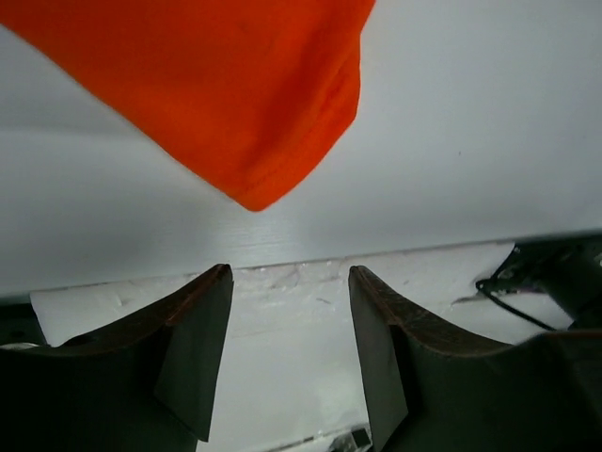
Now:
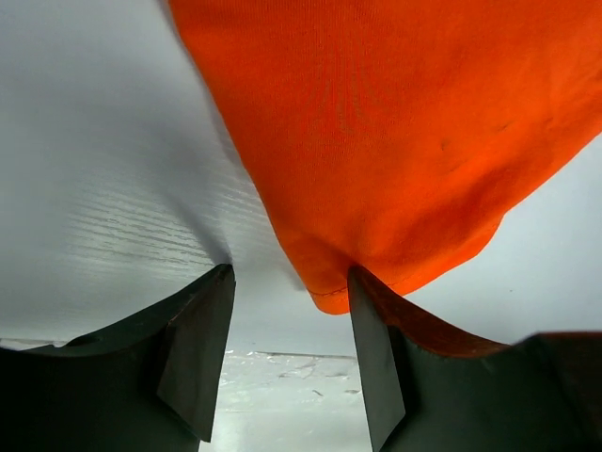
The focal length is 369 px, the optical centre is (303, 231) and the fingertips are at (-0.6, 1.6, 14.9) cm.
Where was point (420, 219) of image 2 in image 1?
[272, 100]
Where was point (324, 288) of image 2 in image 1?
[236, 187]
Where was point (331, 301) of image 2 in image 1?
[251, 199]
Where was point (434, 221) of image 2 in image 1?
[282, 96]
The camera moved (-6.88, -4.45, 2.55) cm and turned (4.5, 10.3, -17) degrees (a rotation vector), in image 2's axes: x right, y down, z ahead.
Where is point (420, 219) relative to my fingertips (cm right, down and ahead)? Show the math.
Match in image 1: (272, 100)
Lens distortion: small
Without the rotation = (272, 100) rotated by (-4.5, -10.3, 17) degrees = (242, 116)
Shift in x = 242 - 420 = -178 px
Pixels from centre = 242 - 303 = -61 px
Depth = (focal length * move right - pixels from centre * move ahead) / shift = (369 * (-6.88) - (-61) * 2.55) / (-178) = (-2538.72 - (-155.55)) / (-178) = -2383.17 / (-178) = 13.4 cm
Right of the camera = (x - centre x) * depth / focal length = (420 - 303) * 13.4 / 369 = 4.2 cm
Down from the camera = (y - centre y) * depth / focal length = (219 - 231) * 13.4 / 369 = -0.4 cm
Offset = (right, down, depth) - fingertips = (4.2, -0.4, 13.4) - (-0.6, 1.6, 14.9) = (4.8, -2.0, -1.5) cm
Between the fingers? no
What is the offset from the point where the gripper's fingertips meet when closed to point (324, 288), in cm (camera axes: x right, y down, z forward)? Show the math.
Match in image 1: (236, 187)
Lens distortion: small
Without the rotation = (236, 187) rotated by (-4.5, -10.3, 17) degrees = (179, 186)
Shift in x = 179 - 324 = -145 px
Pixels from centre = 179 - 303 = -124 px
Depth = (focal length * move right - pixels from centre * move ahead) / shift = (369 * (-6.88) - (-124) * 2.55) / (-145) = (-2538.72 - (-316.2)) / (-145) = -2222.52 / (-145) = 15.3 cm
Right of the camera = (x - centre x) * depth / focal length = (324 - 303) * 15.3 / 369 = 0.9 cm
Down from the camera = (y - centre y) * depth / focal length = (288 - 231) * 15.3 / 369 = 2.4 cm
Offset = (right, down, depth) - fingertips = (0.9, 2.4, 15.3) - (-0.6, 1.6, 14.9) = (1.5, 0.8, 0.4) cm
Between the fingers? yes
